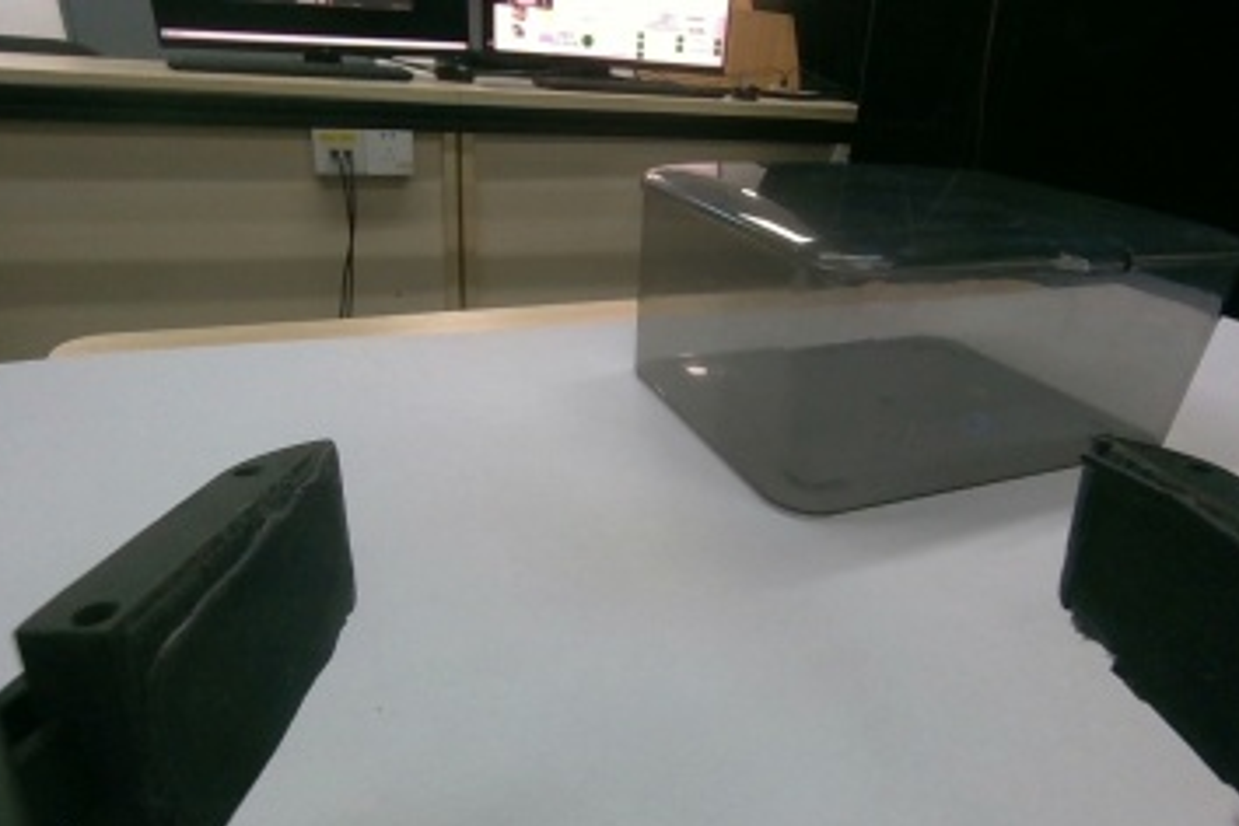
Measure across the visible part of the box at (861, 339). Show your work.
Physical size ≈ 25.2 cm
Edges: (638, 334), (1201, 347)
Apparent size = √((1201 − 638)² + (347 − 334)²) = 563 px
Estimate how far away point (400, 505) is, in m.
0.273
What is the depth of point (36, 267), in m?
1.225
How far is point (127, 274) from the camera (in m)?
1.285
